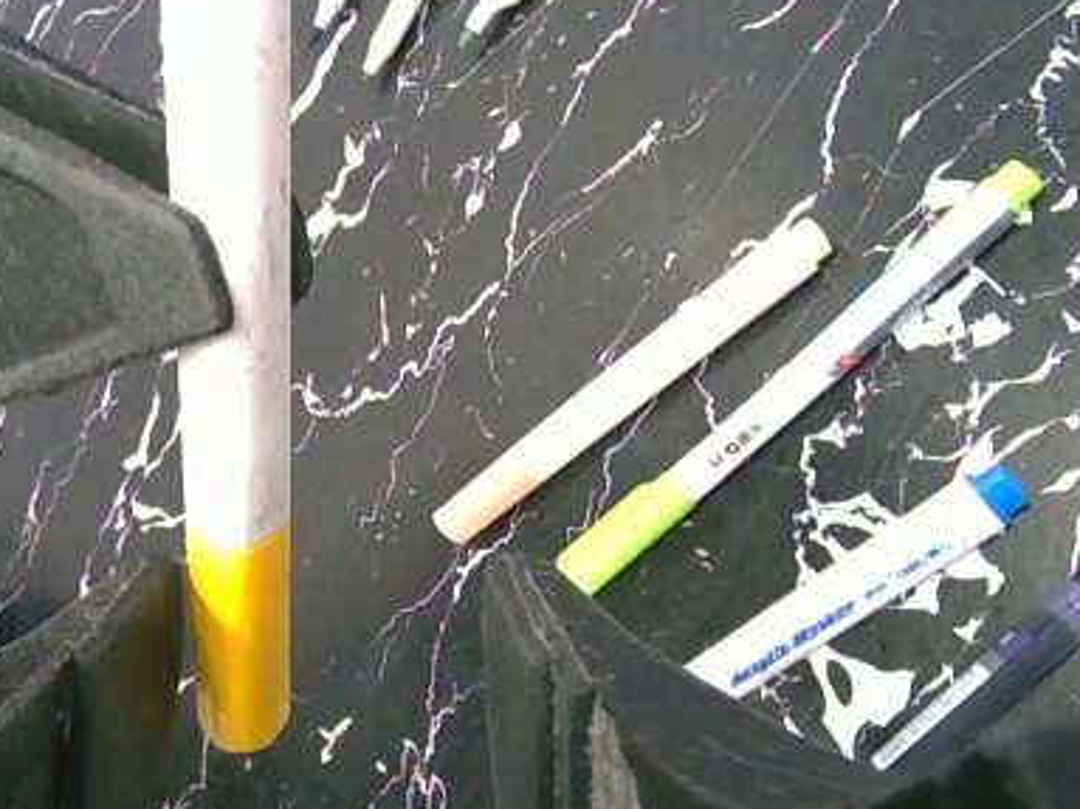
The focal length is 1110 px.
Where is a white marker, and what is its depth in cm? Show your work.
Pixel: (788, 260)
Edge pixels: (438, 528), (822, 232)
Span in pixels = √((822 - 438)² + (528 - 232)²) = 485 px
Actual span ≈ 12.2 cm
Depth = focal length × actual span / span in pixels = 1110 × 12.2 / 485 = 27.9 cm
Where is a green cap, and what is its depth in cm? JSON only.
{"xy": [635, 522], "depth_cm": 26.8}
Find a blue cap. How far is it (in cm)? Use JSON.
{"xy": [999, 491], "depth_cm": 22.0}
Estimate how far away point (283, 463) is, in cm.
13.0
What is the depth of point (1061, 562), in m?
0.219
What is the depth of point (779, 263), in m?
0.260
